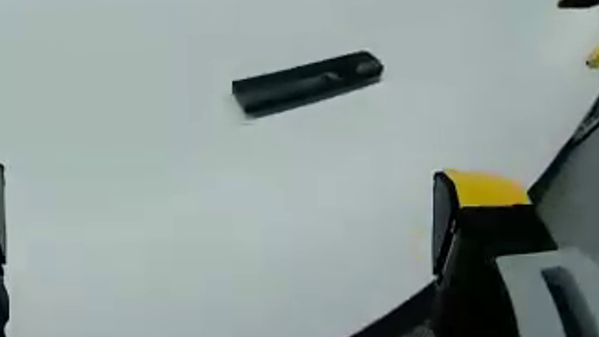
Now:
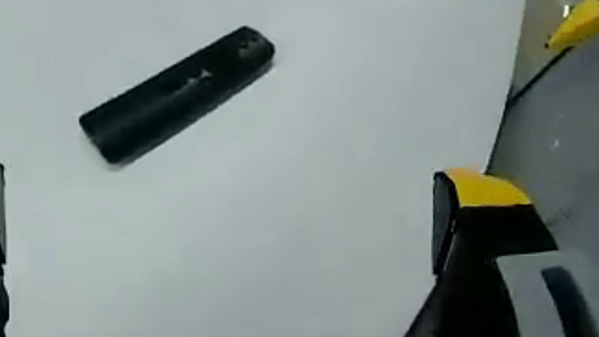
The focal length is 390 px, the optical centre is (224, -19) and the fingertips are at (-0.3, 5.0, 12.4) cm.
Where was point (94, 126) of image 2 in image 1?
[244, 88]
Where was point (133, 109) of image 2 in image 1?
[274, 84]
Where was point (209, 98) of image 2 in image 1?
[329, 90]
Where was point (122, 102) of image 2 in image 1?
[268, 78]
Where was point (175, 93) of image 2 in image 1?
[305, 81]
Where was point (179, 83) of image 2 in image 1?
[309, 75]
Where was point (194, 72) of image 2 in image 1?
[321, 71]
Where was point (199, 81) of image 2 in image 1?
[324, 78]
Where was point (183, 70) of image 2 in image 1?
[314, 69]
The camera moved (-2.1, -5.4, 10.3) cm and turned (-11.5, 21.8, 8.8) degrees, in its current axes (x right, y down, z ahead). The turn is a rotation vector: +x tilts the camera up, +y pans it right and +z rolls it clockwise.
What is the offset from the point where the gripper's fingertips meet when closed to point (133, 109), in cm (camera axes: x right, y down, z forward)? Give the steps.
In image 1: (274, 84)
Lens distortion: small
Without the rotation = (274, 84) rotated by (11.5, -21.8, -8.8) degrees = (133, 7)
Parallax in y = 7 − 109 = -102 px
Pixels from centre = 7 − (-19) = 26 px
Depth = (focal length × move down − pixels from centre × move ahead) ÷ parallax = (390 × (-5.4) − 26 × 10.3) ÷ (-102) = (-2106 − 267.8) ÷ (-102) = -2373.8 ÷ (-102) = 23.3 cm
Right of the camera ≈ -5.7 cm
Down from the camera ≈ 8.1 cm
From the fingertips = (right, down, depth) − fingertips = (-5.7, 8.1, 23.3) − (-0.3, 5.0, 12.4) = (-5.4, 3.1, 10.9) cm
Between the fingers? no
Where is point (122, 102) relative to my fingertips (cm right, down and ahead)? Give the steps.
In image 1: (268, 78)
Lens distortion: small
Without the rotation = (268, 78) rotated by (11.5, -21.8, -8.8) degrees = (126, 2)
Parallax in y = 2 − 102 = -100 px
Pixels from centre = 2 − (-19) = 21 px
Depth = (focal length × move down − pixels from centre × move ahead) ÷ parallax = (390 × (-5.4) − 21 × 10.3) ÷ (-100) = (-2106 − 216.3) ÷ (-100) = -2322.3 ÷ (-100) = 23.2 cm
Right of the camera ≈ -6.4 cm
Down from the camera ≈ 7.7 cm
From the fingertips = (right, down, depth) − fingertips = (-6.4, 7.7, 23.2) − (-0.3, 5.0, 12.4) = (-6.1, 2.7, 10.8) cm
Between the fingers? no
